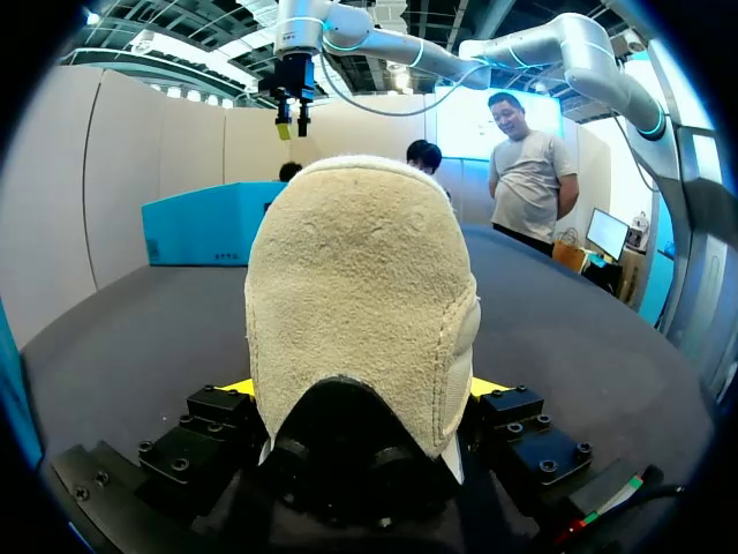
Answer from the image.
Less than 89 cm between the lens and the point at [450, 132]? No
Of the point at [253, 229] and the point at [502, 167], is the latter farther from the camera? Yes
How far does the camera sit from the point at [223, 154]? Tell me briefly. About 186.6 cm.
